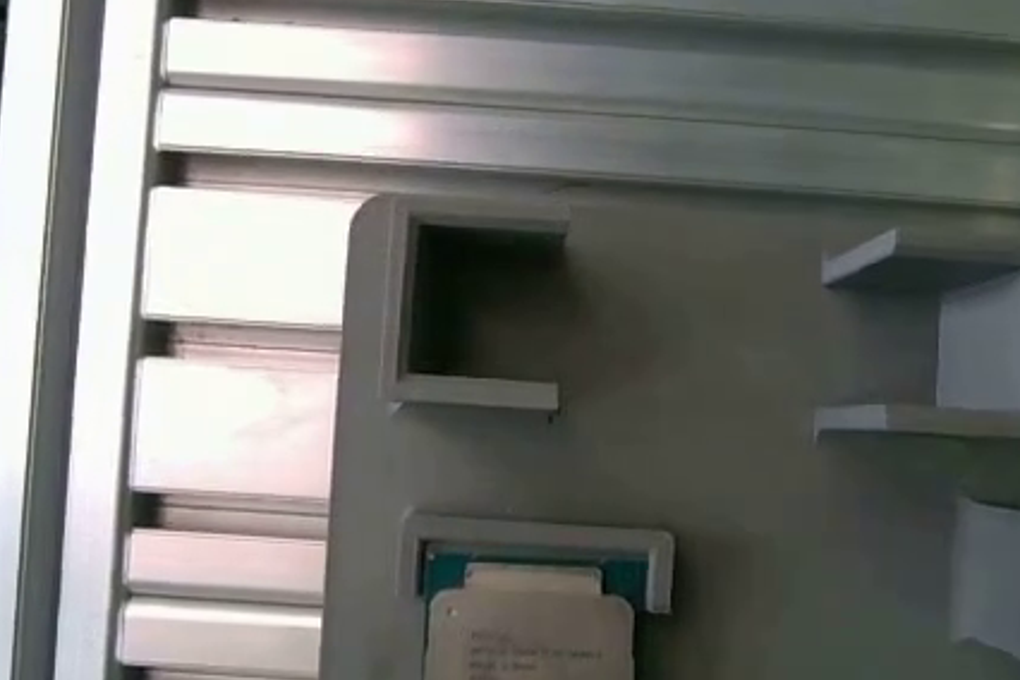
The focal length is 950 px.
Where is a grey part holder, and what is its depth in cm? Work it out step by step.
Location: (1002, 293)
Edge pixels: (936, 435), (942, 239)
Size in the image = √((942 - 936)² + (435 - 239)²) = 196 px
Real size ≈ 3.7 cm
Depth = focal length × real size / size in the image = 950 × 3.7 / 196 = 17.9 cm
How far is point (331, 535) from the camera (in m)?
0.212
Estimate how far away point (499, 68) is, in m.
0.224
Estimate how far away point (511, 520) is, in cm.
21.2
